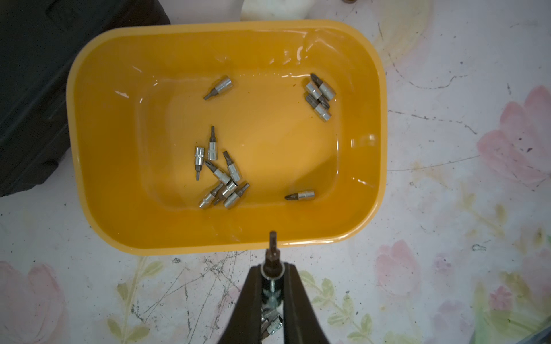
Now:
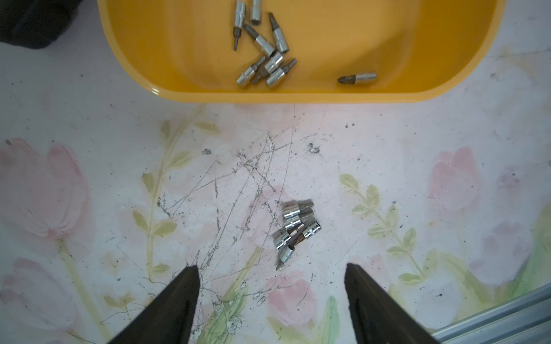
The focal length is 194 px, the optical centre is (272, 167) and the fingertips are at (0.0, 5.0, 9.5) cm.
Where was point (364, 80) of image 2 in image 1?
[305, 197]
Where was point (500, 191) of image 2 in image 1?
[437, 275]
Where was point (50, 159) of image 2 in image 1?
[30, 277]
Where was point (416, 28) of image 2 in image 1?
[341, 156]
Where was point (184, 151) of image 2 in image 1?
[156, 261]
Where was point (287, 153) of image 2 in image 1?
[249, 256]
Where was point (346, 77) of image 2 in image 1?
[290, 196]
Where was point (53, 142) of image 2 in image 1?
[34, 261]
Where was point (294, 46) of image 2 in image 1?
[246, 173]
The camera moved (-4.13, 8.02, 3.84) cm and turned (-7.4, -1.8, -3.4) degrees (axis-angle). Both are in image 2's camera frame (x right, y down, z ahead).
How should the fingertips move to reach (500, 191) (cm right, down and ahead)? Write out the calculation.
In image 1: (437, 275)
Lens distortion: small
Corrected for the turn = (437, 275) rotated by (7.4, 1.8, 3.4) degrees = (431, 256)
Parallax in x = 431 - 500 = -69 px
Pixels from centre = 431 - 272 = 159 px
Depth = (focal length × move right - pixels from centre × move ahead) / parallax = (194 × (-4.13) - 159 × 3.84) / (-69) = (-801.22 - 610.56) / (-69) = -1411.78 / (-69) = 20.5 cm
Right of the camera ≈ 24.3 cm
Down from the camera ≈ 2.4 cm
Offset = (right, down, depth) - fingertips = (24.3, 2.4, 20.5) - (0.0, 5.0, 9.5) = (24.3, -2.6, 11.0) cm
Between the fingers? no
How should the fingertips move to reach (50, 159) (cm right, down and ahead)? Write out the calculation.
In image 1: (30, 277)
Lens distortion: small, but non-square pixels can throw off triangulation
Depth by eye ≈ 20.4 cm
Right of the camera = (x - centre x) × depth / focal length = (50 - 272) × 20.4 / 194 = -23.3 cm
Down from the camera = (y - centre y) × depth / focal length = (159 - 167) × 20.4 / 194 = -0.8 cm
Offset = (right, down, depth) - fingertips = (-23.3, -0.8, 20.4) - (0.0, 5.0, 9.5) = (-23.3, -5.8, 10.9) cm
Between the fingers? no
